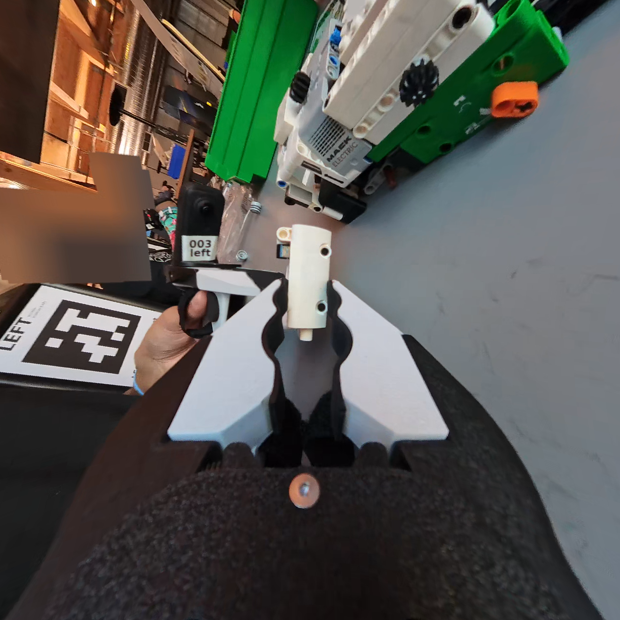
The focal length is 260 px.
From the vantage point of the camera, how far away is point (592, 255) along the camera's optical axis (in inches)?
3.05

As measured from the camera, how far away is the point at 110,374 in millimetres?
540

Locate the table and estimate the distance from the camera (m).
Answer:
[470, 301], 0.106 m

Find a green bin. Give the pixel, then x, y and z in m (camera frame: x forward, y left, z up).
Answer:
[247, 88], at (0.407, 0.097, 0.343)

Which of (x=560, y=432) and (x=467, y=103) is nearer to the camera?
(x=560, y=432)

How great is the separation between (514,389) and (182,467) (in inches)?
3.95

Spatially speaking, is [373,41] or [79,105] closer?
[373,41]

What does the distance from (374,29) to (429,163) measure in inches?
2.67

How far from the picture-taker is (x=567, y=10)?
90 mm

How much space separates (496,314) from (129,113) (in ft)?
15.114

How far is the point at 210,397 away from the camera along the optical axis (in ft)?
0.236

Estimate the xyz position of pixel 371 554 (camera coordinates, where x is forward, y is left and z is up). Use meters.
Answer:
(0.042, -0.010, -0.039)

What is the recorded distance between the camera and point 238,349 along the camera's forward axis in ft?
0.287

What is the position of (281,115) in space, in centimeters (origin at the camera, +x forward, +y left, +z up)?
(15.6, 1.7, 11.6)

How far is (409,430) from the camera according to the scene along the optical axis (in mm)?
64

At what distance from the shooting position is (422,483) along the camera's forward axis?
0.166ft

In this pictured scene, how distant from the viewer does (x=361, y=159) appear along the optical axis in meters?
0.140

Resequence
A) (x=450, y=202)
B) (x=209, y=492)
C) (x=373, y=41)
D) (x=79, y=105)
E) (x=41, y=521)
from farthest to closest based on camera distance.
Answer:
1. (x=79, y=105)
2. (x=41, y=521)
3. (x=450, y=202)
4. (x=373, y=41)
5. (x=209, y=492)

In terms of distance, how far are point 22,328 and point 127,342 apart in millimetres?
173
